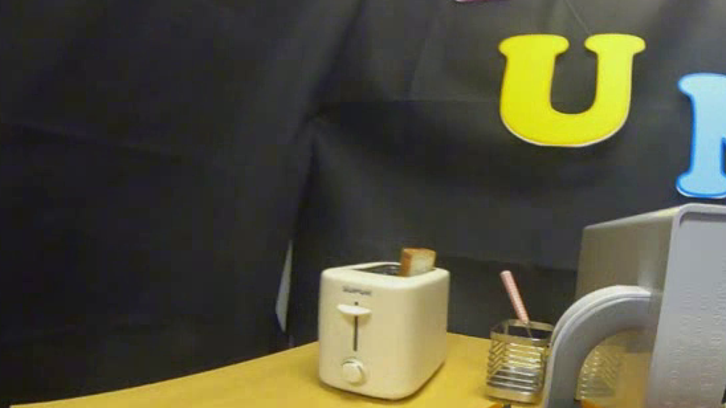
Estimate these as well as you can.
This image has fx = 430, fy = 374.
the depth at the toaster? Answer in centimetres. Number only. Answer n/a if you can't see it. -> 46.4
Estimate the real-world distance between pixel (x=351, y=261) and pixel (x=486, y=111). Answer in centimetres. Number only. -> 48.2
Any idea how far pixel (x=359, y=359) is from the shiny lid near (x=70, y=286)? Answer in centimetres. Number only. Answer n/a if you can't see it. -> n/a
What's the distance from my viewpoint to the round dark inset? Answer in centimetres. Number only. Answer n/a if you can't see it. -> n/a
